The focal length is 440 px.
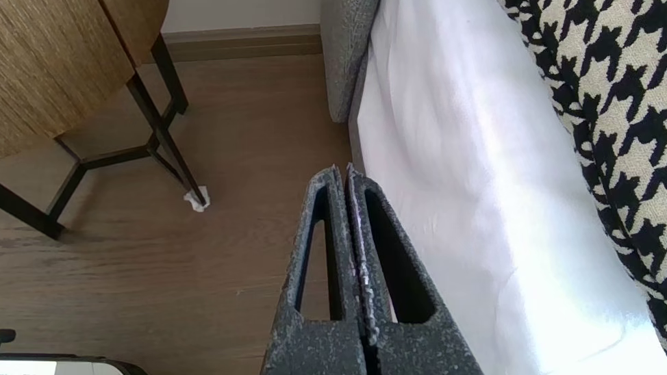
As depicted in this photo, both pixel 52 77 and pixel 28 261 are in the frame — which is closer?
pixel 52 77

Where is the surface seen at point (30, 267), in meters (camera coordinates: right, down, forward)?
(-0.576, 0.152, 0.767)

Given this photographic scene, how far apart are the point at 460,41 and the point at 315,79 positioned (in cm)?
75.1

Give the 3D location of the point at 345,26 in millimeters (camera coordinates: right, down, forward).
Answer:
(12, -206, 566)

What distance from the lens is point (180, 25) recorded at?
98.5cm

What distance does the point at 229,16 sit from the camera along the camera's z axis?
38.56 inches

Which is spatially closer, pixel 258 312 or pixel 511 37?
pixel 511 37

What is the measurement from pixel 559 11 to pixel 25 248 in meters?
0.92

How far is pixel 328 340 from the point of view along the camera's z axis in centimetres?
7.3

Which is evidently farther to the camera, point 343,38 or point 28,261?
point 28,261

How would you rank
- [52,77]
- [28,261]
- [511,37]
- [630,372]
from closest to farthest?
1. [630,372]
2. [511,37]
3. [52,77]
4. [28,261]

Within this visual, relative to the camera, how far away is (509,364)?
250 mm

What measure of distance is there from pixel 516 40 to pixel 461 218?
0.12 meters

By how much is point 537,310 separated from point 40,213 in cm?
79.2

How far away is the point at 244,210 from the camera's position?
857 mm

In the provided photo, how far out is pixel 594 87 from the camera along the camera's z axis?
0.21 metres

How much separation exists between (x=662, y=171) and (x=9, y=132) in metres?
0.45

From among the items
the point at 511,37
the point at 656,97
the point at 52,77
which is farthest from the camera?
the point at 52,77

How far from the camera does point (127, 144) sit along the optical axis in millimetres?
880

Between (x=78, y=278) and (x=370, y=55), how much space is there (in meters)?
0.65

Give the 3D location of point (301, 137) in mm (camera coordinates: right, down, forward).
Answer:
(-75, -107, 947)

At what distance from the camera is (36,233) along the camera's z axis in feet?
2.61

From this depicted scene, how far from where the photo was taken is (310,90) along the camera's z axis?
1013 millimetres
